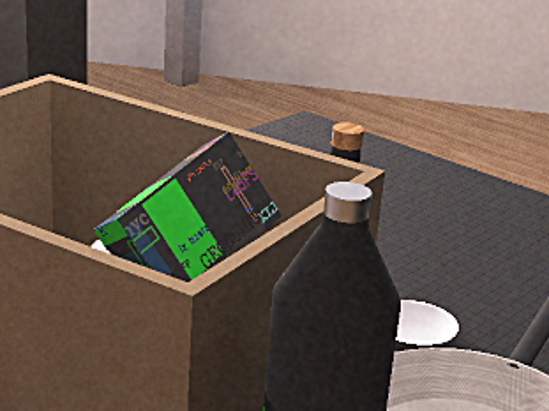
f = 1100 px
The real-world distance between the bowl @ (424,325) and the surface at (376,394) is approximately 44.5 cm.
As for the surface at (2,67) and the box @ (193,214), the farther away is the surface at (2,67).
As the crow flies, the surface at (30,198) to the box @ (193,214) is 31.9 cm.
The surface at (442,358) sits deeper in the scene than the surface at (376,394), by 31.1 cm.
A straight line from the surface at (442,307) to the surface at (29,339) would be 52.5 cm long.
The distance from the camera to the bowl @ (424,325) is 117.8 cm.
